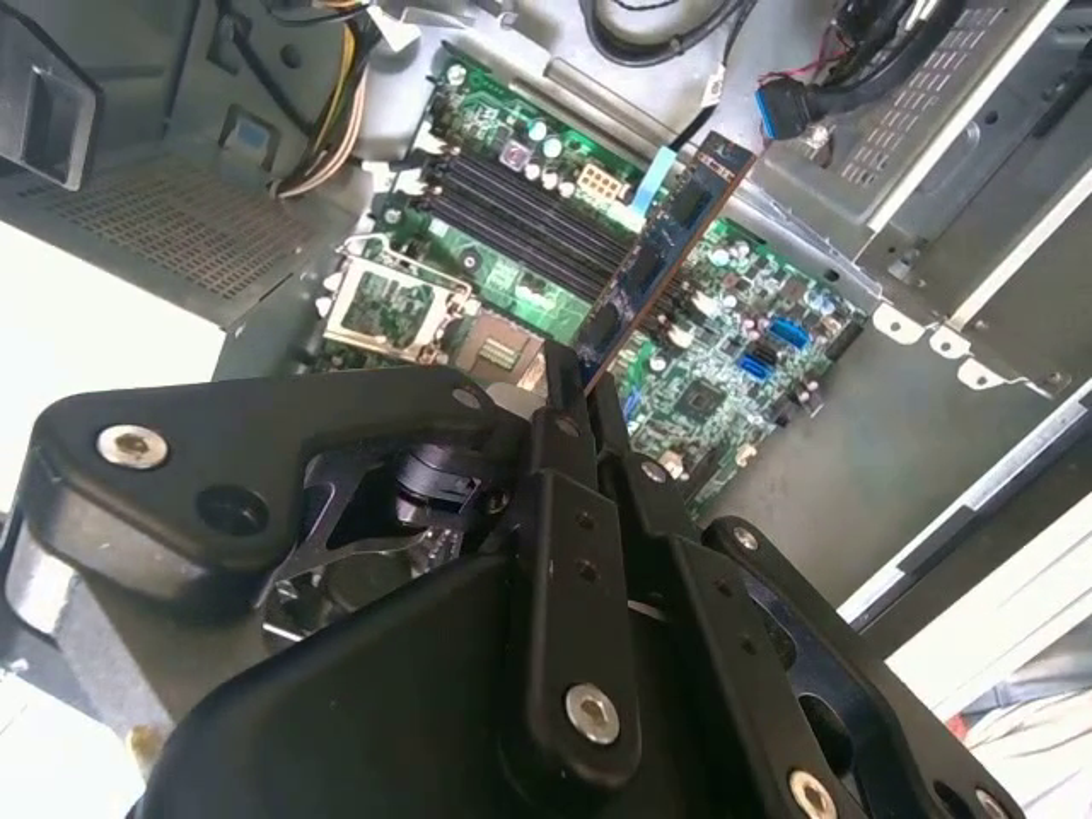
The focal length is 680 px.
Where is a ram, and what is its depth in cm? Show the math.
Pixel: (671, 227)
Edges: (580, 358), (735, 143)
Span in the image = sqrt((735 - 580)^2 + (358 - 143)^2) = 265 px
Physical span ≈ 5.4 cm
Distance from the camera = focal length * physical span / span in the image = 680 * 5.4 / 265 = 13.9 cm
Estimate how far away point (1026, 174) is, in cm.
30.6
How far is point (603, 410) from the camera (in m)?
0.14
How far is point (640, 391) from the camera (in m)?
0.38
